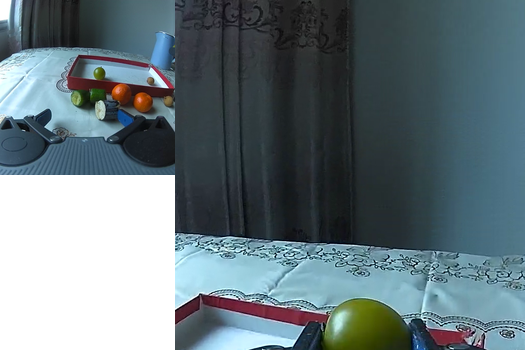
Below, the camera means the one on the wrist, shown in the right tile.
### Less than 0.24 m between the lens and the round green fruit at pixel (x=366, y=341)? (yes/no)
yes

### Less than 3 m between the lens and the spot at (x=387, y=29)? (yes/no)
yes

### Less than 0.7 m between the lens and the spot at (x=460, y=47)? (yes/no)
no

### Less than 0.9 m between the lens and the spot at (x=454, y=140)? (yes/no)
no

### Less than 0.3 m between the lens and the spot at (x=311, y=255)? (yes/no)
no

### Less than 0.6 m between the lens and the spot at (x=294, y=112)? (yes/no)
no

